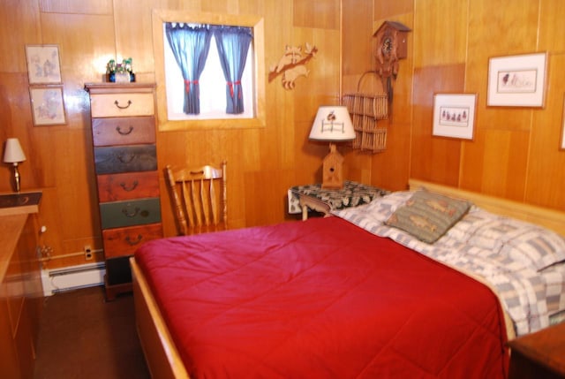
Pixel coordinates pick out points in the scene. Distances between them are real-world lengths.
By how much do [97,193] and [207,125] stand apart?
42.2 inches

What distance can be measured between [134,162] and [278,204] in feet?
4.87

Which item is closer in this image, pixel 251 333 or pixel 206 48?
pixel 251 333

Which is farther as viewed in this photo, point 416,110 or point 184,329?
point 416,110

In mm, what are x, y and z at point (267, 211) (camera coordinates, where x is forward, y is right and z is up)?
(4359, -147, -210)

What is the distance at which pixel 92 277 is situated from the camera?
3.87m

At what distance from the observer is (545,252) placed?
229cm

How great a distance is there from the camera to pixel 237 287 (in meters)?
2.17

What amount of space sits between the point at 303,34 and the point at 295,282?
2759 millimetres

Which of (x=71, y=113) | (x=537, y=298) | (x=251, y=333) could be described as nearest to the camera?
(x=251, y=333)

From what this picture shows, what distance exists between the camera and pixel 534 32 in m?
2.61

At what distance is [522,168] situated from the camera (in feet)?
9.07

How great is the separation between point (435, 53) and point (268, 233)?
1.75 metres

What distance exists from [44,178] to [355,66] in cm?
281

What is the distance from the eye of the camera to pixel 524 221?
269cm

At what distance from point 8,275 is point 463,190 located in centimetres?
277

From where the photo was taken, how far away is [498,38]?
2814 mm

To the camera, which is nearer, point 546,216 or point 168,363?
point 168,363

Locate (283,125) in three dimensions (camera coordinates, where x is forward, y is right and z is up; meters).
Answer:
(4.29, 0.01, 0.60)

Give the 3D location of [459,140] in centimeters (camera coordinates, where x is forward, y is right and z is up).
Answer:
(316, 122, 34)

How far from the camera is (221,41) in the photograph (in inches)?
157

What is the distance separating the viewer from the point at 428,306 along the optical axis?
195 centimetres

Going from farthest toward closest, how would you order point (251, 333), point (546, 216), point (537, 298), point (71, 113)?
point (71, 113)
point (546, 216)
point (537, 298)
point (251, 333)
